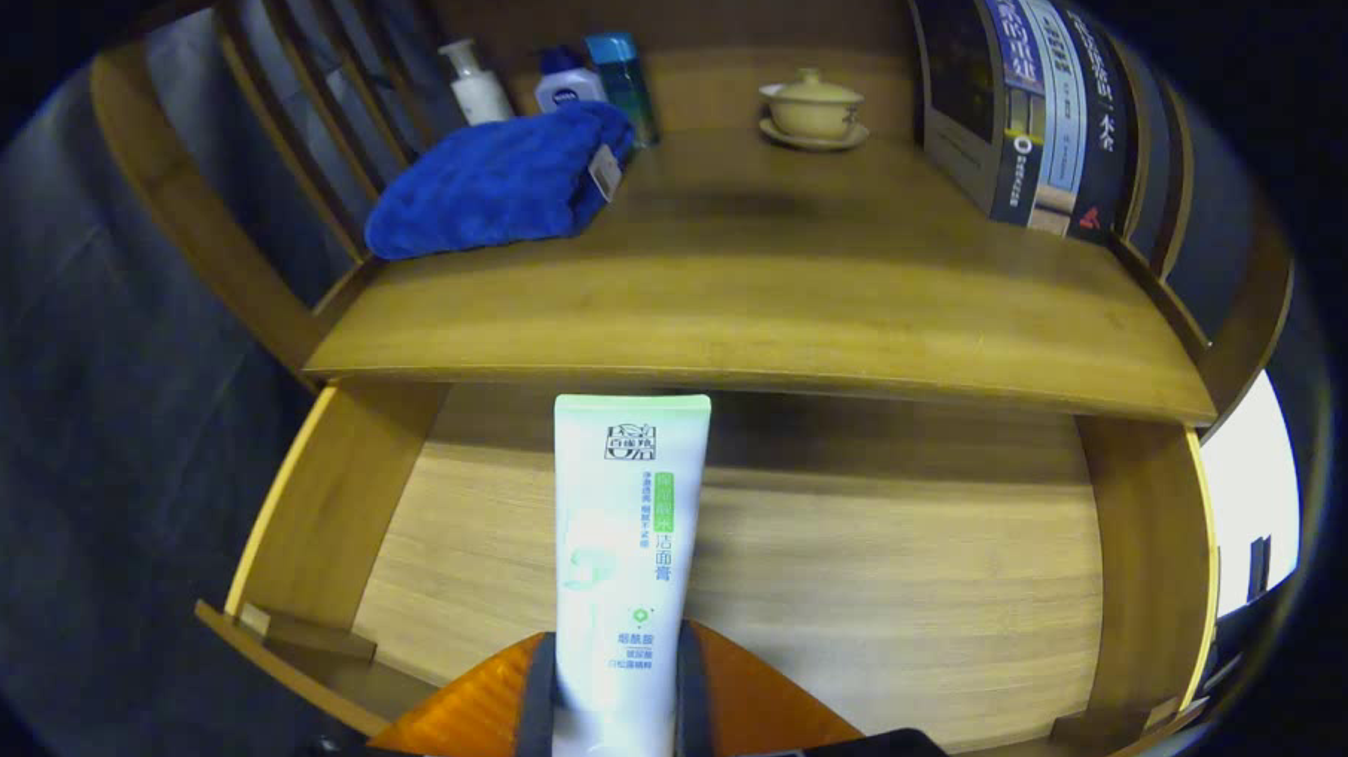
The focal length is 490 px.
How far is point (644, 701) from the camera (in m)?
0.12
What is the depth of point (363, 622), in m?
0.32
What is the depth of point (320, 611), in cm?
28.4
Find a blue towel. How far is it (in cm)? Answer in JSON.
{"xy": [494, 189], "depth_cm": 26.3}
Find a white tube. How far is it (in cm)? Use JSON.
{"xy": [634, 437], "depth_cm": 12.7}
